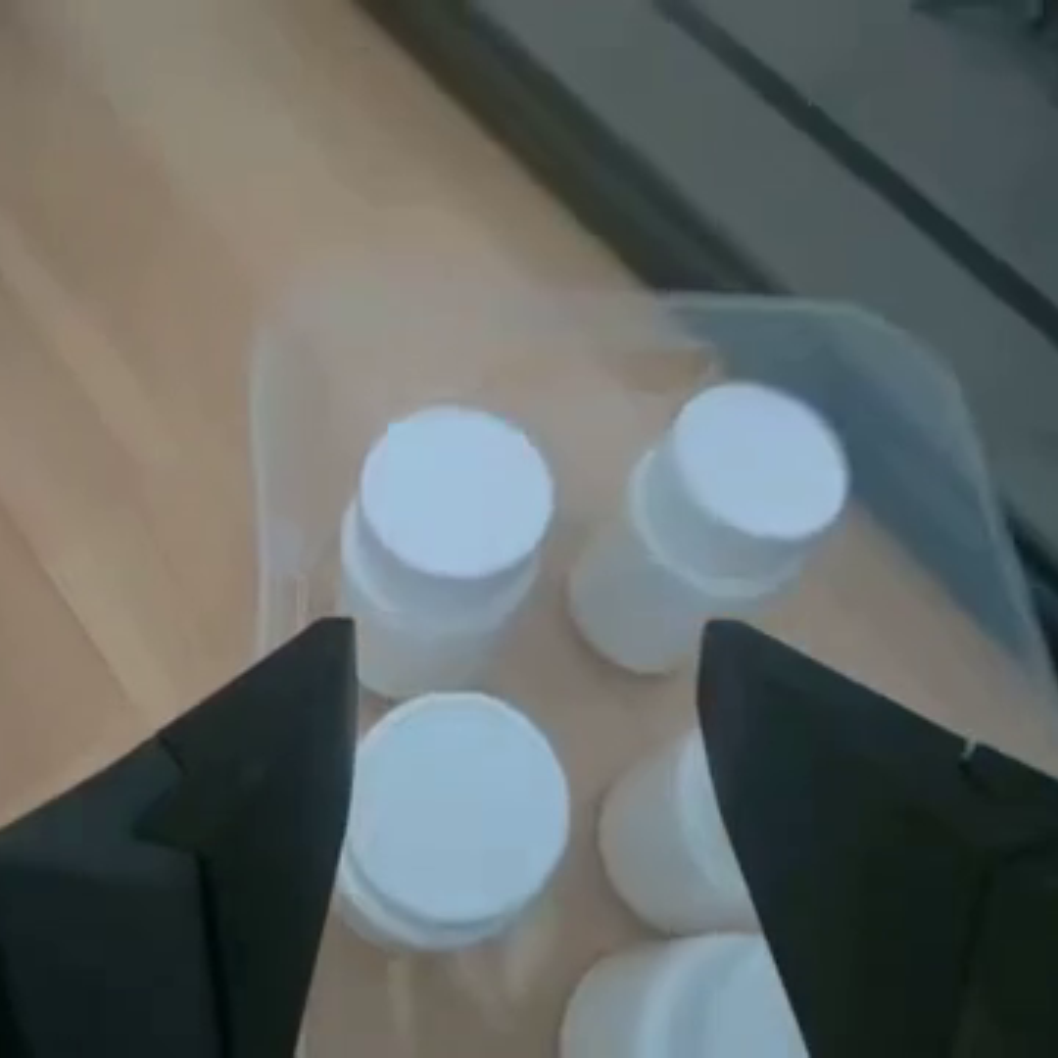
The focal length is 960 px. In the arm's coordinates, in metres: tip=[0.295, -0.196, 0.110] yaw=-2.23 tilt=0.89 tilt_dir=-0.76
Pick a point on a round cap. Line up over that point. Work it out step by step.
Round cap: pixel (456, 797)
Where the gripper would land: (462, 793)
Gap right in the image ≈ -0.001 m
Gap up in the image ≈ -0.001 m
Image right, in the arm's axes = (cos(yaw), sin(yaw)) = (cos(-2.23), sin(-2.23)) = (-0.612, -0.790)
Image up, in the arm's axes = (-sin(yaw), cos(yaw)) = (0.790, -0.612)
Move = gap right × image right + gap up × image up = -0.001 × (-0.612, -0.790) + (-0.001) × (0.790, -0.612) = (0.000, 0.001) m
New position = tip + move = (0.295, -0.196) + (0.000, 0.001) = (0.295, -0.195) m
Distance to move = √(0.000² + 0.001²) = 0.001 m
Lined up before the move (within 0.02 m)? 0.001 < 0.02, so yes
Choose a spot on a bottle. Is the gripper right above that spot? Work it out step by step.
Bottle: pixel (739, 483)
Where the gripper would land: (462, 793)
Gap right in the image ≈ 0.052 m
Gap up in the image ≈ 0.058 m
Image right, in the arm's axes = (cos(yaw), sin(yaw)) = (cos(-2.23), sin(-2.23)) = (-0.612, -0.790)
Image up, in the arm's axes = (-sin(yaw), cos(yaw)) = (0.790, -0.612)
Move = gap right × image right + gap up × image up = 0.052 × (-0.612, -0.790) + 0.058 × (0.790, -0.612) = (0.014, -0.077) m
New position = tip + move = (0.295, -0.196) + (0.014, -0.077) = (0.309, -0.273) m
Distance to move = √(0.014² + (-0.077)²) = 0.078 m
Lined up (within 0.02 m)? 0.078 ≥ 0.02, so no
